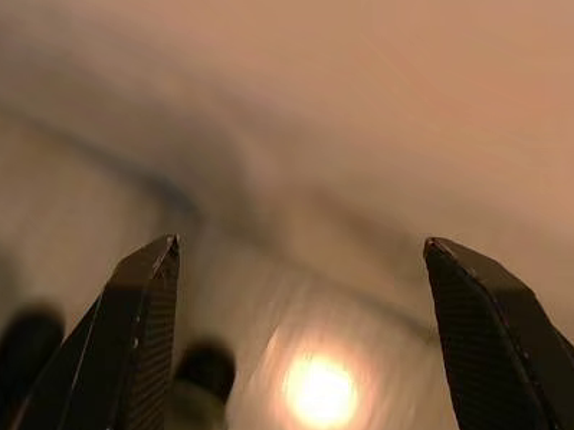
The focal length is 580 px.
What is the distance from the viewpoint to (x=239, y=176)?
1.283ft

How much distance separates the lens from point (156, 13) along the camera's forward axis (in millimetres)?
307

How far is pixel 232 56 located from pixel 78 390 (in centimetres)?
25.4

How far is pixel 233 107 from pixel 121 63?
76 millimetres

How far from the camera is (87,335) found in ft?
0.262

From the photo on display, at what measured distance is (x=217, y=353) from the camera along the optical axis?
674 millimetres

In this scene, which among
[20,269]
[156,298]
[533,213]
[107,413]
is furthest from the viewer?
[20,269]

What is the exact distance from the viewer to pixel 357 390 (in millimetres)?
686

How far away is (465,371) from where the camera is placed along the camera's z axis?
0.314 feet

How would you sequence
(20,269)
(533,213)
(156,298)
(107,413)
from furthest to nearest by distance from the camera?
(20,269) > (533,213) > (156,298) > (107,413)

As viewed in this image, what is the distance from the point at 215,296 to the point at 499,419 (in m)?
0.617

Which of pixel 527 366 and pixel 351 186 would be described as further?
pixel 351 186

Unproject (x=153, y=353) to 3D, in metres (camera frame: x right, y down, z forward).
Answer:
(-0.020, 0.020, 0.085)

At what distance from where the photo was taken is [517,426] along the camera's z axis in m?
0.078

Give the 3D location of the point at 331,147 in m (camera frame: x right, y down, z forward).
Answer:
(0.024, -0.037, 0.313)

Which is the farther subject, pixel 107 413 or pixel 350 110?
pixel 350 110

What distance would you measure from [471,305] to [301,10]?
24.2 cm

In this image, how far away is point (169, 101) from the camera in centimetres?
35.0

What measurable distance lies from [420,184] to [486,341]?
22.7 cm

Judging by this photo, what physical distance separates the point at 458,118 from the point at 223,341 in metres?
0.458

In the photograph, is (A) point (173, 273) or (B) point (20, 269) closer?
(A) point (173, 273)

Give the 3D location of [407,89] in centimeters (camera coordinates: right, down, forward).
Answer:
(6.1, -6.3, 29.3)

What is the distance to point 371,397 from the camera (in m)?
0.686
